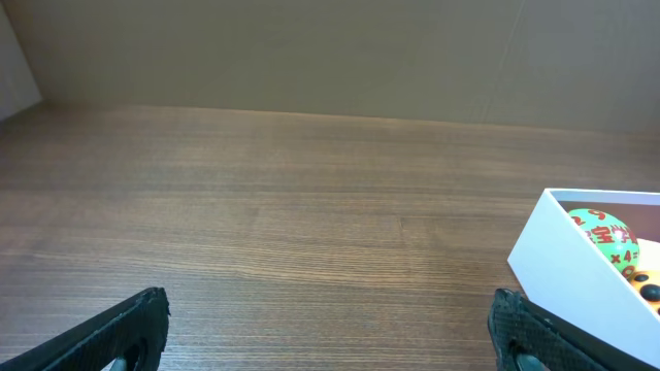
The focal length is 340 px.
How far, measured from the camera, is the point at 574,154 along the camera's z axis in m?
0.545

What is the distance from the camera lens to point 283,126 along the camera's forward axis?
0.580 m

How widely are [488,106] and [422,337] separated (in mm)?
479

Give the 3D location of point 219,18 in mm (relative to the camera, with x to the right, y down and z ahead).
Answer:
(-182, -273, 539)

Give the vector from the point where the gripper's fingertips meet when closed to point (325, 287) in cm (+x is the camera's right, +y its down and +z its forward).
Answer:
(-0.5, 5.8, 20.9)

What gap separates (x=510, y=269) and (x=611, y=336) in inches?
4.72

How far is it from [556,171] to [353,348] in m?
0.424

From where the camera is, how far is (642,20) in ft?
1.680

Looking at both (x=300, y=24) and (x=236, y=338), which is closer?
(x=236, y=338)

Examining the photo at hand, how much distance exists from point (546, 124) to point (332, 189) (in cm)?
45.8

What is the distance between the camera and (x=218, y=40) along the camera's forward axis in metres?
0.559

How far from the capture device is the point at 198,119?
58.9 centimetres

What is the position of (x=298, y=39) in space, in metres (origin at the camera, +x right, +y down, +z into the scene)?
(-0.055, -0.243, 0.553)

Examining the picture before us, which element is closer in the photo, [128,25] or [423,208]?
[423,208]

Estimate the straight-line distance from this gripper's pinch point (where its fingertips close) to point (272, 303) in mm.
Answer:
209

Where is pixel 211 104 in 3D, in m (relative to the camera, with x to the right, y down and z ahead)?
(-0.225, -0.153, 0.627)

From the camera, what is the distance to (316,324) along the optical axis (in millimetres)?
273

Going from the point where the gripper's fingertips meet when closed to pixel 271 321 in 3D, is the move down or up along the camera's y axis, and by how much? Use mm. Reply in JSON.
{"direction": "down", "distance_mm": 77}

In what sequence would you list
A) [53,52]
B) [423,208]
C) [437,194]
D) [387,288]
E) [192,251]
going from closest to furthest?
[387,288] < [192,251] < [423,208] < [437,194] < [53,52]

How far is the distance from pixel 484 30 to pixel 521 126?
7.87 inches

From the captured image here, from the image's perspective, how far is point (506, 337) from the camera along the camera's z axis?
86 millimetres

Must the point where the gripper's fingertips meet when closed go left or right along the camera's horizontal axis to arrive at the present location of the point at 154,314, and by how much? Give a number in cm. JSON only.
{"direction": "left", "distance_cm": 4.6}

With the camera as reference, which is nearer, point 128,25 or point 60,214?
point 60,214

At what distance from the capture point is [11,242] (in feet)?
1.081

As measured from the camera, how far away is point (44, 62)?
59.1 centimetres

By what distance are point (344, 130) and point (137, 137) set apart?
33.3cm

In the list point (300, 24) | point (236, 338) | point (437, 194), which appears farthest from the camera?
point (300, 24)
